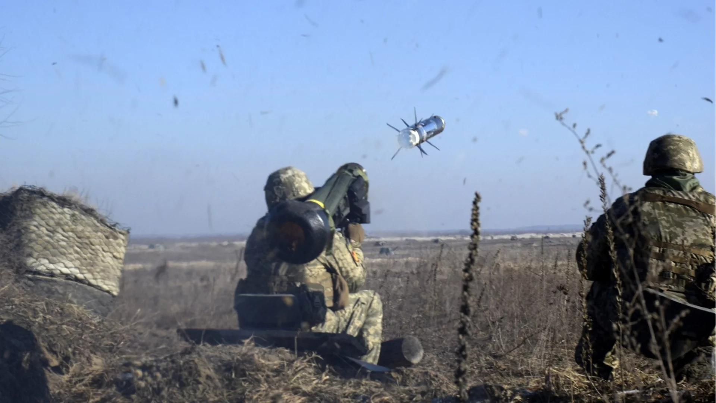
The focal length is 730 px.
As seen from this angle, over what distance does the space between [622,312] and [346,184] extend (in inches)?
174

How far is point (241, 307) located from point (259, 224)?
95 cm

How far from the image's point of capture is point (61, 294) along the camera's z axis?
7.71m

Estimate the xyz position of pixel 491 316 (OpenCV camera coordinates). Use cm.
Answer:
(149, 128, 815)

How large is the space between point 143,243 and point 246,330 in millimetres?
13180

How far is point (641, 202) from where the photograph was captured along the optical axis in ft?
15.9

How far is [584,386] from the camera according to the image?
15.0 ft

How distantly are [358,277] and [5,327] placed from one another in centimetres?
370

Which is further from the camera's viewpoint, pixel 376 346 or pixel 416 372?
pixel 376 346

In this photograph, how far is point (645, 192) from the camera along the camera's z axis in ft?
16.0

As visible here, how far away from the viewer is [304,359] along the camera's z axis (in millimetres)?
6582

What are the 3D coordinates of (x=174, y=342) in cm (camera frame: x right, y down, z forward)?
(-217, 166, 866)

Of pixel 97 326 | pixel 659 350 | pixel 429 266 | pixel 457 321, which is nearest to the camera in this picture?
pixel 659 350

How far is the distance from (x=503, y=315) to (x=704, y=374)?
3007mm

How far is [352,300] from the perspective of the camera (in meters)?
8.31

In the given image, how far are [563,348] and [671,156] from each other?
2.30 metres

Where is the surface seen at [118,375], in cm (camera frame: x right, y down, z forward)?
(-207, 150, 634)

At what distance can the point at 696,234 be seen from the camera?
4727 mm

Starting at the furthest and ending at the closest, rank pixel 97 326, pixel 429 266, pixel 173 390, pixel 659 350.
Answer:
pixel 429 266 → pixel 97 326 → pixel 173 390 → pixel 659 350

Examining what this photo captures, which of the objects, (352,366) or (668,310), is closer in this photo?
(668,310)

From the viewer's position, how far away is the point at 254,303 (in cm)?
743

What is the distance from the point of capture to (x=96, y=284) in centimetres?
820

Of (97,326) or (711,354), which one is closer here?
(711,354)
